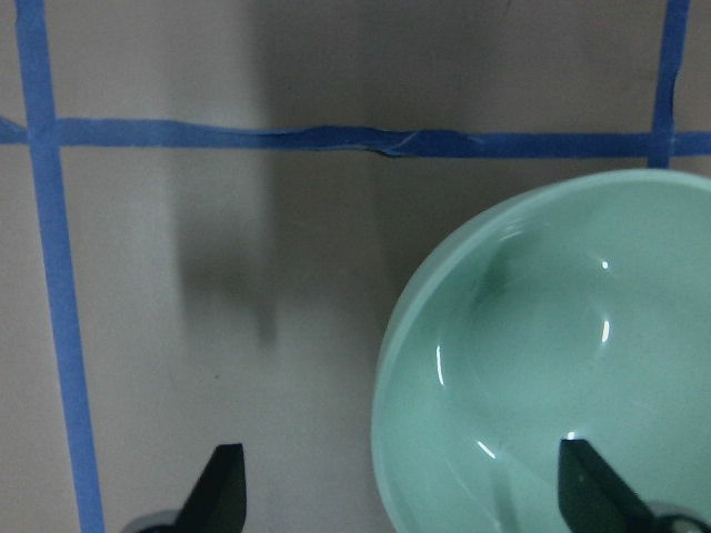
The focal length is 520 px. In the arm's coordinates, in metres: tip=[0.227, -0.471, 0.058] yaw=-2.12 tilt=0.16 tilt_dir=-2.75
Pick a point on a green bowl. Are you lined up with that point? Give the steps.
Green bowl: at (553, 322)
Spot straight below the gripper: (391, 434)
Error right in the picture ~ 0.076 m
Error up in the picture ~ 0.021 m
Picture right, in the arm's axes = (cos(yaw), sin(yaw)) = (cos(-2.12), sin(-2.12)) = (-0.522, -0.853)
Picture up, in the arm's axes = (-sin(yaw), cos(yaw)) = (0.853, -0.522)
Move = error right * picture right + error up * picture up = 0.076 * (-0.522, -0.853) + 0.021 * (0.853, -0.522) = (-0.022, -0.076) m
New position = tip + move = (0.227, -0.471) + (-0.022, -0.076) = (0.205, -0.547) m
Length of the move = sqrt((-0.022)**2 + (-0.076)**2) = 0.079 m
Lined up (within 0.02 m)? 0.079 >= 0.02, so no
